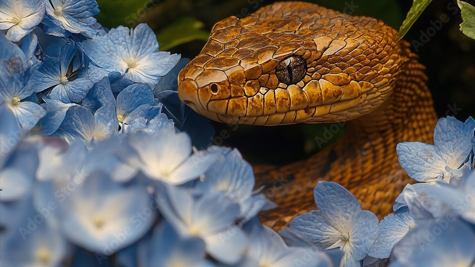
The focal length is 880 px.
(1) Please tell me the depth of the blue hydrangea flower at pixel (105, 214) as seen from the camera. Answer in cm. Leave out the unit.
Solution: 20.8
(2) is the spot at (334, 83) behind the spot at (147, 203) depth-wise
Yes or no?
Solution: yes
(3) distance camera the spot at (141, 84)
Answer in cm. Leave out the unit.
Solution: 26.2
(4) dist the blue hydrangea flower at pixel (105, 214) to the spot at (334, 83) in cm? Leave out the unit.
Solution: 10.5
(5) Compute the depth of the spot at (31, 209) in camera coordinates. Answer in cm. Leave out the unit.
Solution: 20.6
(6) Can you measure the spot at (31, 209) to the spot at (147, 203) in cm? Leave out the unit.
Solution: 2.7
